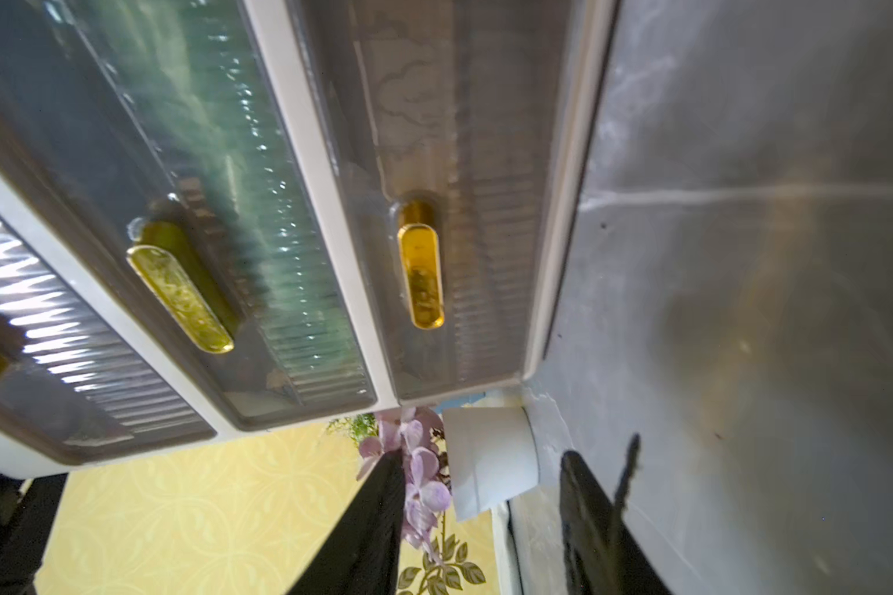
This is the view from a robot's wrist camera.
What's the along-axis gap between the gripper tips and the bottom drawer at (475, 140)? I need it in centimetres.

Something like 5.4 cm.

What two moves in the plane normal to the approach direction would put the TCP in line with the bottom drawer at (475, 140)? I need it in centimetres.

Roughly 0.0 cm to the right and 6.3 cm up.

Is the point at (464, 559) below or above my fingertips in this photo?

In the photo, the point at (464, 559) is below the fingertips.

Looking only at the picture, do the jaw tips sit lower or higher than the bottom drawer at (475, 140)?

In the picture, the jaw tips appear lower than the bottom drawer at (475, 140).

